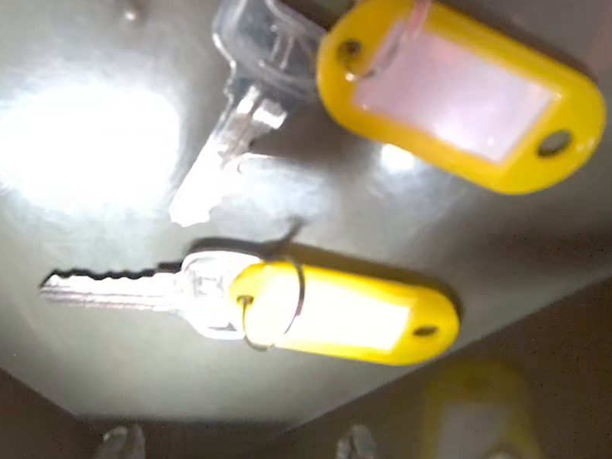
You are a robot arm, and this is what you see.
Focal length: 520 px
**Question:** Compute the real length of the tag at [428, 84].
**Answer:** 48 mm.

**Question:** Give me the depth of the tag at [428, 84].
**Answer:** 81 mm.

